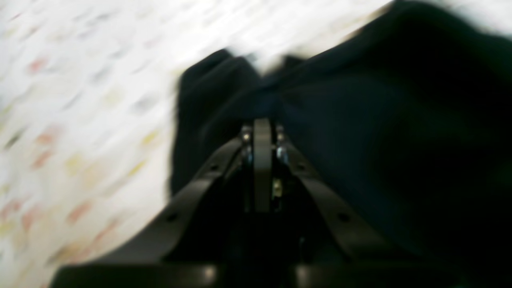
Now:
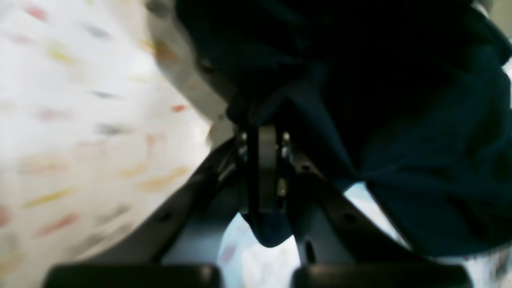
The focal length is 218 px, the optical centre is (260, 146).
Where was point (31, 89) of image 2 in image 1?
[78, 189]
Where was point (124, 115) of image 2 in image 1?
[146, 198]
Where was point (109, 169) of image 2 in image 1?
hidden
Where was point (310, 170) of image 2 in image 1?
on the gripper
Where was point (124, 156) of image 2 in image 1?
hidden
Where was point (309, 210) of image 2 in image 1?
on the gripper
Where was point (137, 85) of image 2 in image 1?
[153, 169]
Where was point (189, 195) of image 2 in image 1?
on the gripper
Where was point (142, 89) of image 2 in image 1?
[157, 171]
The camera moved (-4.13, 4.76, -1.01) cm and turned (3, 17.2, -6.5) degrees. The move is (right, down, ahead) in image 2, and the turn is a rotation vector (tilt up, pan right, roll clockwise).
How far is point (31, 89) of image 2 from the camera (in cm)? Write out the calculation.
Same point in image 1: (78, 189)
Lens distortion: too large to triangulate
Depth: about 10.7 cm
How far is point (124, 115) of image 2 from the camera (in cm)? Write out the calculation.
Same point in image 1: (146, 198)
Lens distortion: small
With the camera's turn undone = (146, 198) rotated by (-3, -17.2, 6.5) degrees = (33, 204)
Parallax in x = 33 - 124 = -91 px
Pixels from centre = 33 - 260 = -227 px
Depth = (focal length * move right - pixels from centre * move ahead) / parallax = (218 * (-4.13) - (-227) * (-1.01)) / (-91) = (-900.34 - 229.27) / (-91) = -1129.61 / (-91) = 12.4 cm
